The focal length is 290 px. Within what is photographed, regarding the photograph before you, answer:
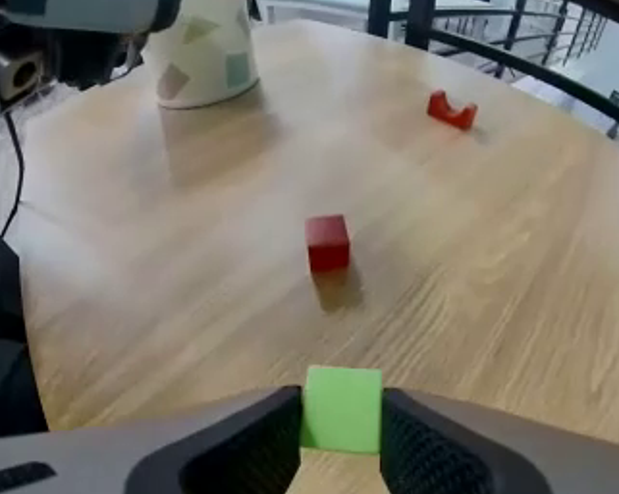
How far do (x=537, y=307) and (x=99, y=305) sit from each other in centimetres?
35.7

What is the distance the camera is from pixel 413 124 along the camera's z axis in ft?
1.158

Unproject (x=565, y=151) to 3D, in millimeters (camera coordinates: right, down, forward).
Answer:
(361, -140, 314)

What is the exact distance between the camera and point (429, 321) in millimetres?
192

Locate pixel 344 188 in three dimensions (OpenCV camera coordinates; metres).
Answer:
(0.033, -0.058, 0.282)

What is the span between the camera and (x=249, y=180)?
0.299 m

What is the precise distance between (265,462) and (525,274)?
0.238 metres

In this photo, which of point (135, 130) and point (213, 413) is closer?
point (213, 413)

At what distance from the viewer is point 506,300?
7.67 inches

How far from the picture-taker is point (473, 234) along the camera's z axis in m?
0.237

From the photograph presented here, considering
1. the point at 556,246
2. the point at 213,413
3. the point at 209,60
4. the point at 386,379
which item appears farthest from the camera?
the point at 209,60

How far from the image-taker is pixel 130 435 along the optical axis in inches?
2.40

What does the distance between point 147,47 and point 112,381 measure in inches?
16.89

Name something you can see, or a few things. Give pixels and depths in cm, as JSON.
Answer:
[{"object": "small green block", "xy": [346, 410], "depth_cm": 11.2}, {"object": "red arch-shaped block", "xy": [452, 112], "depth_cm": 34.7}, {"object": "red cube", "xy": [328, 244], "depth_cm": 20.6}]

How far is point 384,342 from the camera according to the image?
7.33 inches

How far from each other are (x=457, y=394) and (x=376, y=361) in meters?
0.057

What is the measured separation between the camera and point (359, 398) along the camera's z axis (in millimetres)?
114

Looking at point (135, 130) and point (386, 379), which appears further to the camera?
point (135, 130)
